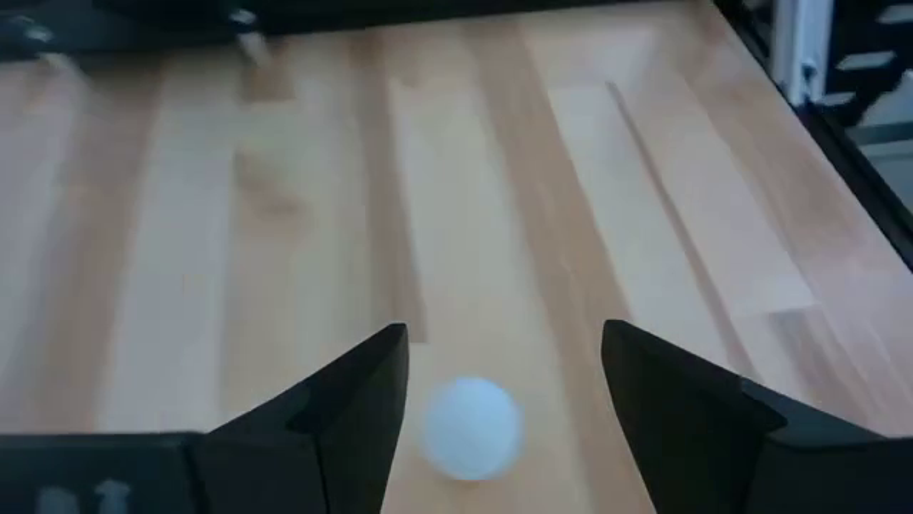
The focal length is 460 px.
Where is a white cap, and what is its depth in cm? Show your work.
Pixel: (472, 426)
Edges: (472, 377), (472, 480)
Size in pixels = 480 - 377 = 103 px
Actual size ≈ 2.6 cm
Depth = focal length × actual size / size in pixels = 460 × 2.6 / 103 = 11.6 cm
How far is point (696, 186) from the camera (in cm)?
24.4
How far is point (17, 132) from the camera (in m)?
0.26
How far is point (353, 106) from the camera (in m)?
0.27
